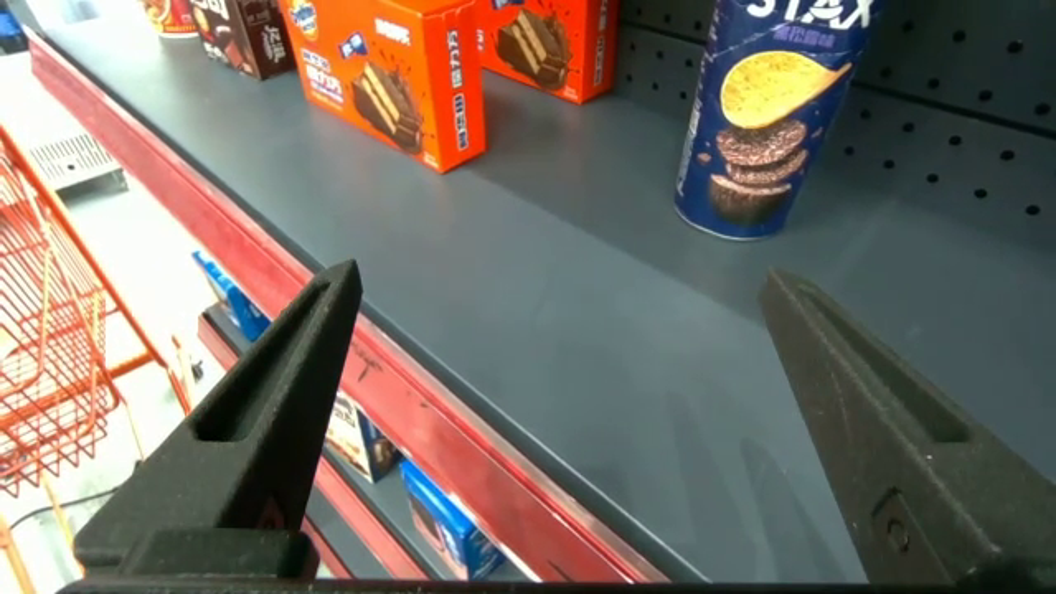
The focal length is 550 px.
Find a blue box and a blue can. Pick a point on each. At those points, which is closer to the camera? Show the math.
Blue box: at (471, 555), depth: about 54.1 cm
Blue can: at (786, 43), depth: about 26.1 cm
Depths: 26.1 < 54.1
Answer: blue can
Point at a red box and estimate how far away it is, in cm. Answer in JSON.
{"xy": [386, 50], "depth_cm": 35.4}
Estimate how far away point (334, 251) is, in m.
0.33
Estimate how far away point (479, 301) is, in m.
0.30
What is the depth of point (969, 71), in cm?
32.5
